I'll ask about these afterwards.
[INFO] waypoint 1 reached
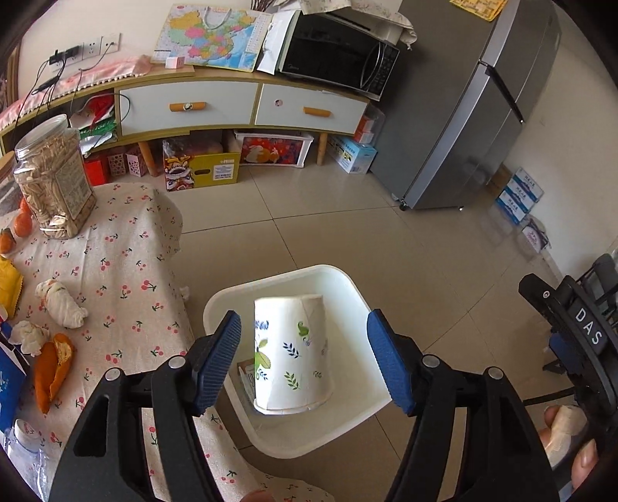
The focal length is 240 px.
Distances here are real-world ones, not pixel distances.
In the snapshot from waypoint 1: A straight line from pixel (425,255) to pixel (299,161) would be 69.5 centimetres long.
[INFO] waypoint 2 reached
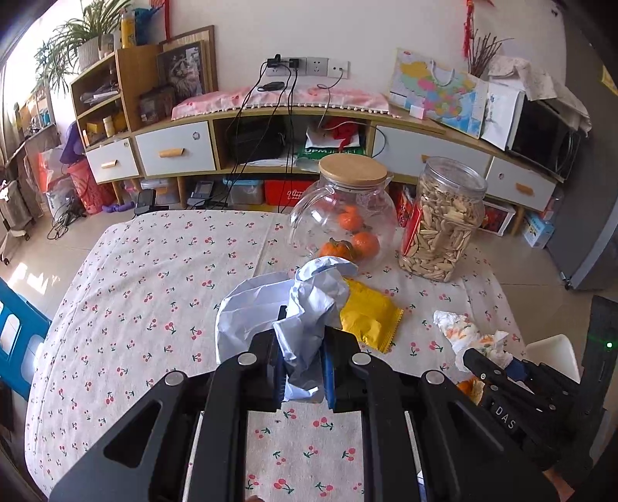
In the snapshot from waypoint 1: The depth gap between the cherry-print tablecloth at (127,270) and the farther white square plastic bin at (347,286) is 14.1 centimetres.
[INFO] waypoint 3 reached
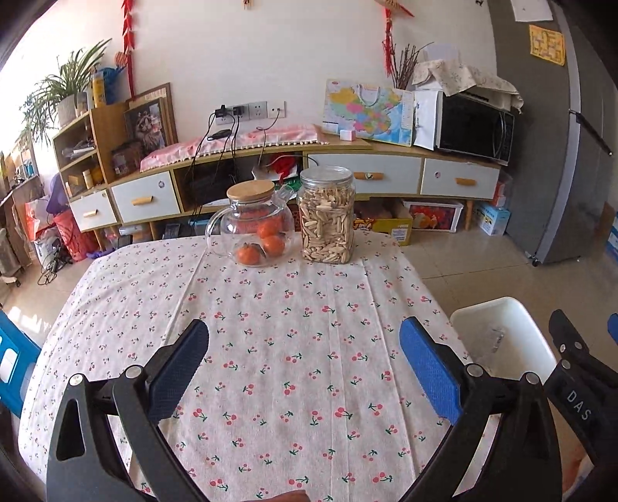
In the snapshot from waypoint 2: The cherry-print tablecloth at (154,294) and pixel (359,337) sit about 27.2 centimetres from each other.
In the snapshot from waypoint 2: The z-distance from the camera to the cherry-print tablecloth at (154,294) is 28.0 centimetres.
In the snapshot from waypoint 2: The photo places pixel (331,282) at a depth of 9.6 centimetres.
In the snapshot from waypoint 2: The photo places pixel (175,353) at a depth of 22.5 centimetres.
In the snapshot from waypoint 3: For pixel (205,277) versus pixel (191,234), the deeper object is pixel (191,234).
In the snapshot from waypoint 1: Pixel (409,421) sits 47.1 centimetres from the camera.
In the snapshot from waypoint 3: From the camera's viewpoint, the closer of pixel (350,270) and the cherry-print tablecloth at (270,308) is the cherry-print tablecloth at (270,308).
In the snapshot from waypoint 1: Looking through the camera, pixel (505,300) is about 91.2 centimetres away.
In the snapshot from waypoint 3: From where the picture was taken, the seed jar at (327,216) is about 37.4 centimetres away.
